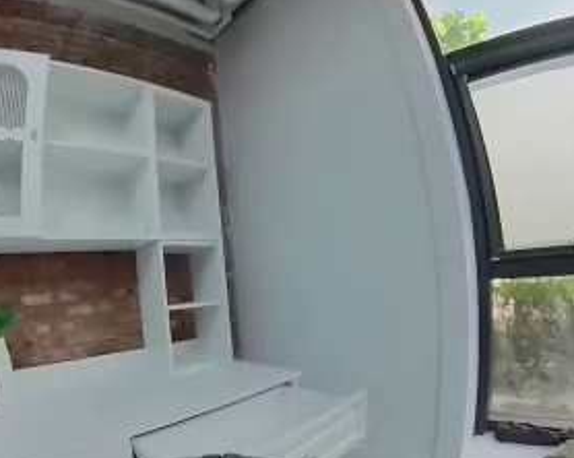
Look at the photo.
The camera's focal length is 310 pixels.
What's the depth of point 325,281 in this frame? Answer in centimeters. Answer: Close to 133.3 cm.
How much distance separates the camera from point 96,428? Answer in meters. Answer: Roughly 0.544 m.
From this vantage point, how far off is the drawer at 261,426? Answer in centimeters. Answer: Roughly 70.8 cm.
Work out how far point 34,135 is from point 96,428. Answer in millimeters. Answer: About 897 mm, straight-line.
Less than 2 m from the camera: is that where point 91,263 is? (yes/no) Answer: yes
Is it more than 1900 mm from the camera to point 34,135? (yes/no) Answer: no
